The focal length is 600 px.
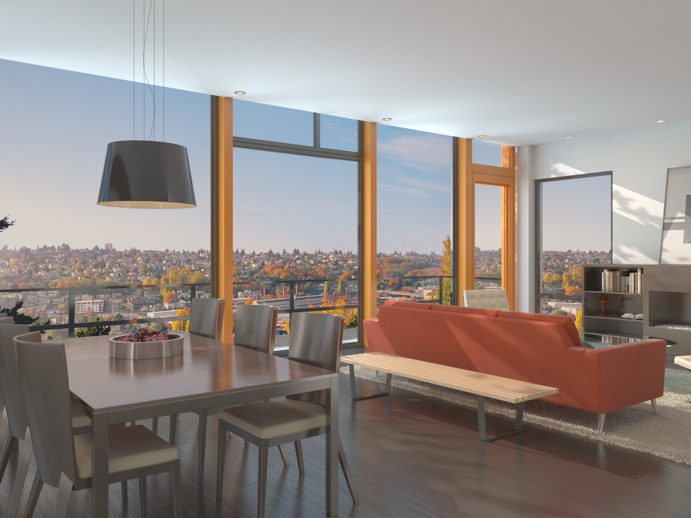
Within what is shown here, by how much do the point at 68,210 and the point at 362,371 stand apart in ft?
11.5

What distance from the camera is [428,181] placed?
30.5ft

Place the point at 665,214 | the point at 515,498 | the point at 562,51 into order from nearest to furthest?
1. the point at 515,498
2. the point at 562,51
3. the point at 665,214

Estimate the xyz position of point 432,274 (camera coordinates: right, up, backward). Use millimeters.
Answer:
(1353, -318, -9335)

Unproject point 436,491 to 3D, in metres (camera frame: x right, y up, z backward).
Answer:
(0.50, -1.31, -3.30)

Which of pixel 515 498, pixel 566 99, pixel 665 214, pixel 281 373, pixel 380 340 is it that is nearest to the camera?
pixel 281 373

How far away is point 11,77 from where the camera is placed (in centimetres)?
585

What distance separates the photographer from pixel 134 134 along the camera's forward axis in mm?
6568

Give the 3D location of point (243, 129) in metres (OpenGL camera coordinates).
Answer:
(-1.26, 1.53, -7.36)

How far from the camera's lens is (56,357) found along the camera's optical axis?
7.54ft

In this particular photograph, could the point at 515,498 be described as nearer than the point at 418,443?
Yes

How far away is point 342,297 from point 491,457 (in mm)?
4599

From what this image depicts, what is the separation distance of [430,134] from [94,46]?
5.37m

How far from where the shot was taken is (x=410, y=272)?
9059 millimetres

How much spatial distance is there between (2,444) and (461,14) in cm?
425

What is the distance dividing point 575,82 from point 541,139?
10.7ft

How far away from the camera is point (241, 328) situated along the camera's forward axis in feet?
13.2

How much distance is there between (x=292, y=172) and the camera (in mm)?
7793

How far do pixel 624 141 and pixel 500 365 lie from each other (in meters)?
5.64

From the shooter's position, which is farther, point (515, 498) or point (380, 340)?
point (380, 340)

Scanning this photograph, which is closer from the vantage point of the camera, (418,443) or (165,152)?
(165,152)

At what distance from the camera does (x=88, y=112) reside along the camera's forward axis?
247 inches

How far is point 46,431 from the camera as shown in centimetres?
234
